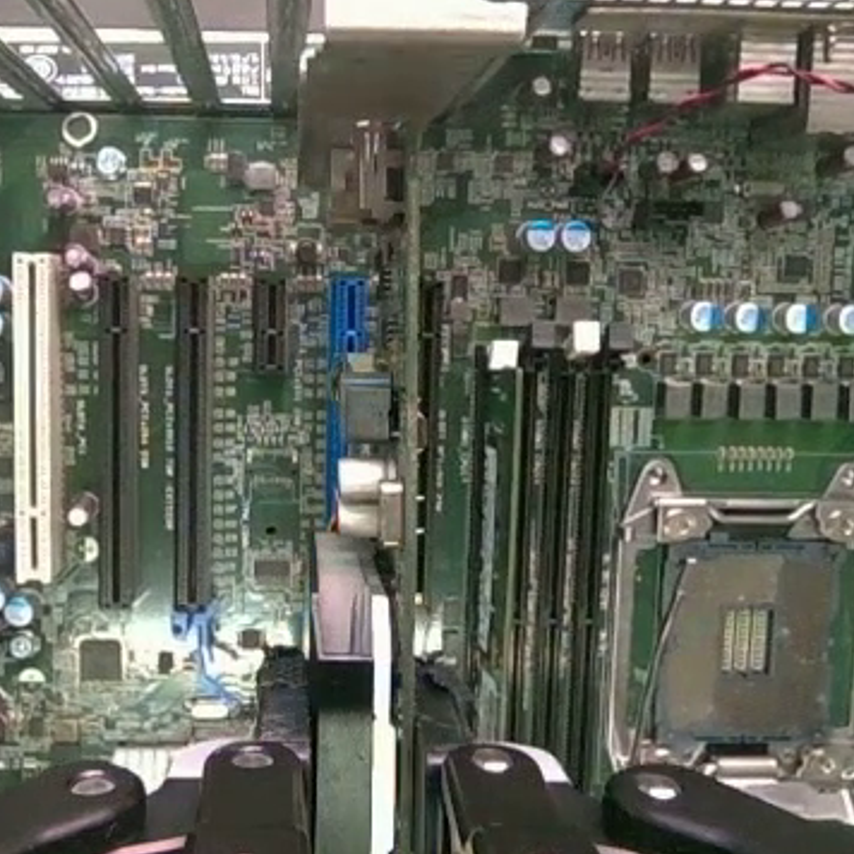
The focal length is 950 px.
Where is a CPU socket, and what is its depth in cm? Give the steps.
Position in the image: (747, 639)
Opposite edges: (743, 774), (750, 498)
Apparent span = √((750 - 743)² + (774 - 498)²) = 276 px
Actual span ≈ 7.9 cm
Depth = focal length · actual span / apparent span = 950 · 7.9 / 276 = 27.2 cm
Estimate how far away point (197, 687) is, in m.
0.26
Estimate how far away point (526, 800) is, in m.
0.10
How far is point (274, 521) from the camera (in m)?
0.26
